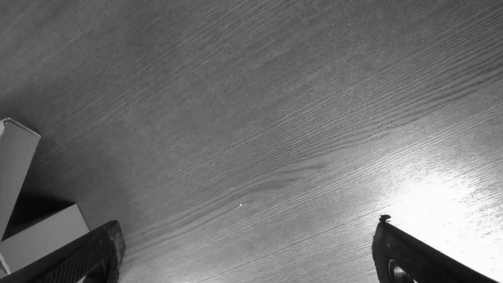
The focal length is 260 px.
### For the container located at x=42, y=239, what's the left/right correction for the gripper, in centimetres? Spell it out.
Twenty-five centimetres to the left.

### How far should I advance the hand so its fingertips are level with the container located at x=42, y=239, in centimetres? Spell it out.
Fifteen centimetres.

